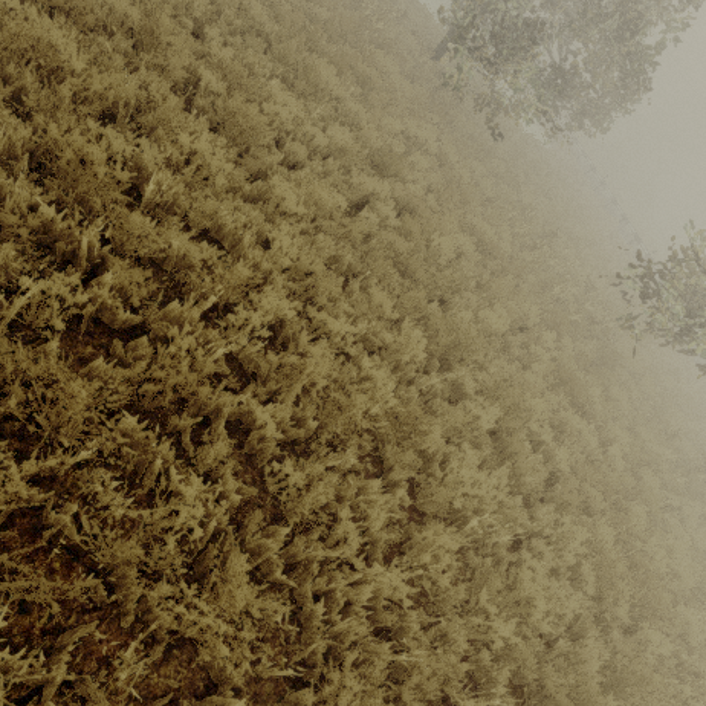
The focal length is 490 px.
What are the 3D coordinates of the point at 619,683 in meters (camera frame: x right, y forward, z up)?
(3.28, 5.80, -4.04)

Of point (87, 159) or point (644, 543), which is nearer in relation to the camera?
point (87, 159)

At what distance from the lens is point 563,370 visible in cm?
919

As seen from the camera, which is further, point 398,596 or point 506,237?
point 506,237

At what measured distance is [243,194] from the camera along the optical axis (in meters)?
6.07

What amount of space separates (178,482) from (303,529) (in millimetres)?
1397

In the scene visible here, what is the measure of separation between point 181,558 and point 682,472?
37.9 ft

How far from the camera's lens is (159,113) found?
212 inches

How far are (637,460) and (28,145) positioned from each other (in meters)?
10.8

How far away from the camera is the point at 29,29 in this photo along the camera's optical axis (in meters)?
4.30

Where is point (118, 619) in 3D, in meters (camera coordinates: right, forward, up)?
(-1.43, 3.16, -1.64)

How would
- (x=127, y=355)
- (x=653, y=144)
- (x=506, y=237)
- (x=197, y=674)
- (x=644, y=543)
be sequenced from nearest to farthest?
(x=197, y=674) → (x=127, y=355) → (x=644, y=543) → (x=506, y=237) → (x=653, y=144)

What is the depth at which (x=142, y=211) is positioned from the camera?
5019 millimetres

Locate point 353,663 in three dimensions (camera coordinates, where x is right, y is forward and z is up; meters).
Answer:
(0.02, 3.94, -2.47)

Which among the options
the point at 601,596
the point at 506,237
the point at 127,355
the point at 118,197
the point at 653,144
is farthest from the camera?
the point at 653,144

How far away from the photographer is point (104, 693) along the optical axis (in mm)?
2944

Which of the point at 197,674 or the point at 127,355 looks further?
the point at 127,355

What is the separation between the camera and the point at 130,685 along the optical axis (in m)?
2.91

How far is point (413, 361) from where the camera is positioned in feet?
20.4

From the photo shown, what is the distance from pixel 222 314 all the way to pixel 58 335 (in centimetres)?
152

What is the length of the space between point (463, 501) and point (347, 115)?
738 centimetres

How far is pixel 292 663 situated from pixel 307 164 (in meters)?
6.26
